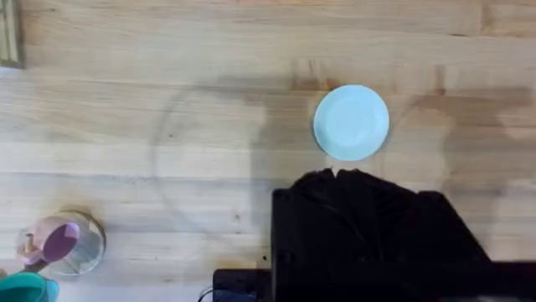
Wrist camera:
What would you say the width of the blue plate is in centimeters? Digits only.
11.5

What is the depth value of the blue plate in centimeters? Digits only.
46.3

